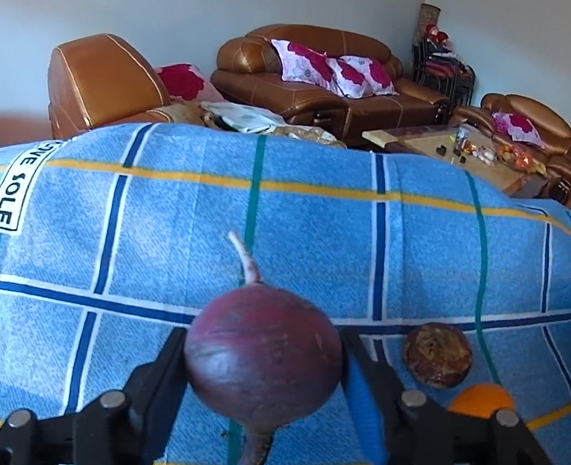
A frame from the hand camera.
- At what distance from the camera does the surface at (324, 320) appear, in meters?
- I'd estimate 0.105 m.
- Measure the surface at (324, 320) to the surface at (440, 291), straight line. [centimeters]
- Somewhere around 12.1 cm.
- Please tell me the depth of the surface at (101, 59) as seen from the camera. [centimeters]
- Estimated at 86.9 cm.
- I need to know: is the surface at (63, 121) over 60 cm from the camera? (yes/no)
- Yes
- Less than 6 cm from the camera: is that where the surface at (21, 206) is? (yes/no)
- No
